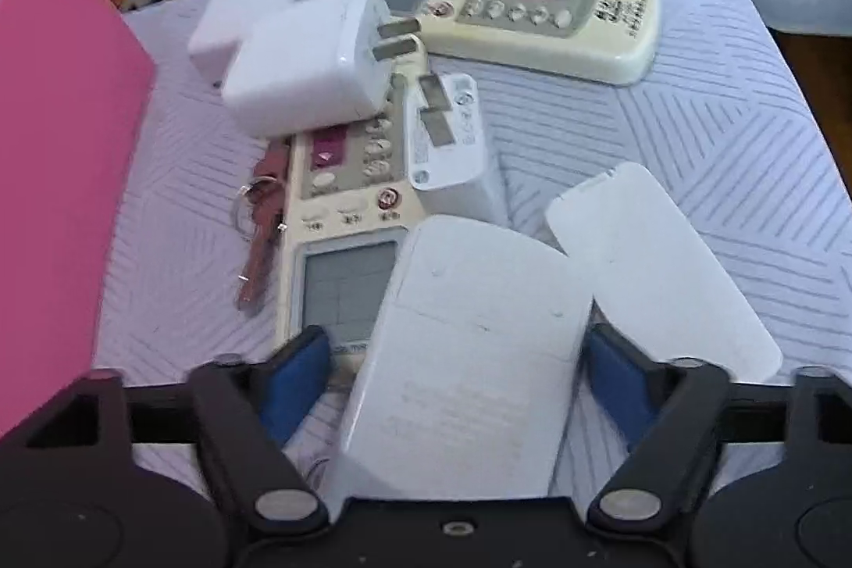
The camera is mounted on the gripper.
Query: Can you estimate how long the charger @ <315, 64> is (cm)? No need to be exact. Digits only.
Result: 7
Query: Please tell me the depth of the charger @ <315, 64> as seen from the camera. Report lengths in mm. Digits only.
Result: 187
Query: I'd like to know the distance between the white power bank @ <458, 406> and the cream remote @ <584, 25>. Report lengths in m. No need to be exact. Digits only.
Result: 0.15
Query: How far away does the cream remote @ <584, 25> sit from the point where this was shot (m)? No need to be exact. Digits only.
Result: 0.21
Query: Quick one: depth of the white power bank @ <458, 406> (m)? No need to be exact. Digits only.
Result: 0.13
